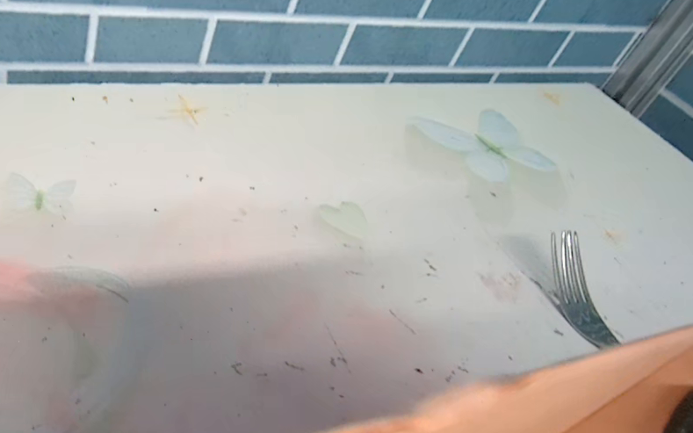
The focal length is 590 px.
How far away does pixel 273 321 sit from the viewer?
326 millimetres

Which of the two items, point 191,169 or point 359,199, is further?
point 359,199

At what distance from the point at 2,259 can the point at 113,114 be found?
15.5 centimetres

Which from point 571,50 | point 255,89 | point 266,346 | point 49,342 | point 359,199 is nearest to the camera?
point 49,342

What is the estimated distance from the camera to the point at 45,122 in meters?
0.366

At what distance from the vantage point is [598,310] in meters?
0.451

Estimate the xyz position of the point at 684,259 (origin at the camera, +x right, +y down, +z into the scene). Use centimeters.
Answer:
(23.1, 3.3, 54.2)

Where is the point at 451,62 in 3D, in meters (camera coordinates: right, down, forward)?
(0.087, -0.132, 0.639)

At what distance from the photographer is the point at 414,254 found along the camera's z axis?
0.420m

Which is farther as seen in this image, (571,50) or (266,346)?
(571,50)

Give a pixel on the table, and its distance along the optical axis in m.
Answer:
(233, 322), 0.313 m

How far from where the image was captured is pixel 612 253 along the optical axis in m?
0.510

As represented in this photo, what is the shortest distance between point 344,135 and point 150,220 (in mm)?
199

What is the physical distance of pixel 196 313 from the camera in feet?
1.008

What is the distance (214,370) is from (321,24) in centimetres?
32.4

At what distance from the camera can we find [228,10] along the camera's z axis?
1.523 feet

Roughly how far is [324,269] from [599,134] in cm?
38.0

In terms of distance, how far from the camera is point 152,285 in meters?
0.307
